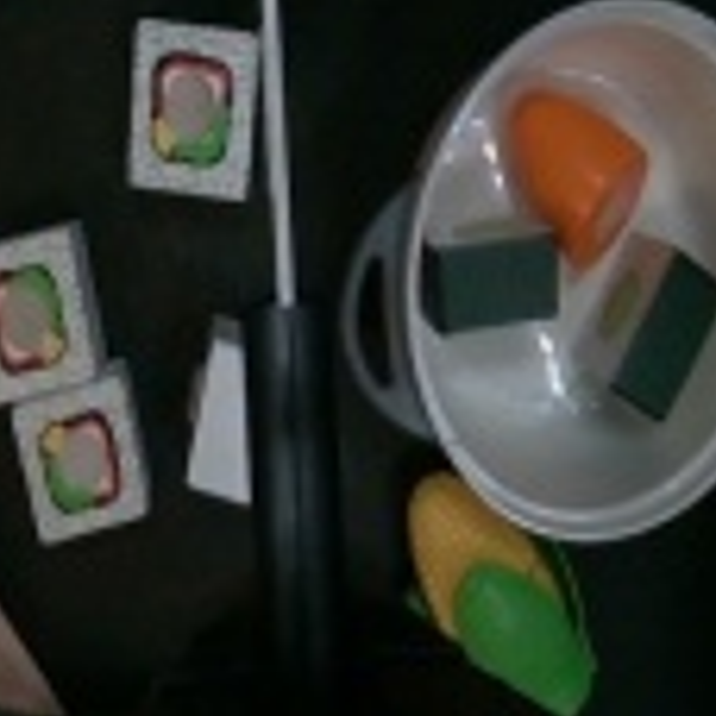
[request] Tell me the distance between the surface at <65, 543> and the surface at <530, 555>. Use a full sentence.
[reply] A string stretched from the surface at <65, 543> to the surface at <530, 555> would measure 15.9 centimetres.
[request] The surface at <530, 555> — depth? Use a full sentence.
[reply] Looking through the camera, the surface at <530, 555> is about 32.7 centimetres away.
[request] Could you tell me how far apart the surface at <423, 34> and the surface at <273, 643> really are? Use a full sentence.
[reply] Measured point to point, the surface at <423, 34> and the surface at <273, 643> are 23.7 centimetres apart.
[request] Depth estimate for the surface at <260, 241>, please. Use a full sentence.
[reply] From the viewpoint of this photo, the surface at <260, 241> is 33.1 centimetres away.
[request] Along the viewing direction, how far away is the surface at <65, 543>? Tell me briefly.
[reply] The depth at the surface at <65, 543> is 33.6 centimetres.
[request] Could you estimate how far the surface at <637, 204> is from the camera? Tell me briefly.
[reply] The surface at <637, 204> sits 34.1 centimetres from the camera.
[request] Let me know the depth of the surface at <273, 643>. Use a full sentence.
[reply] The picture puts the surface at <273, 643> at a depth of 11.6 centimetres.
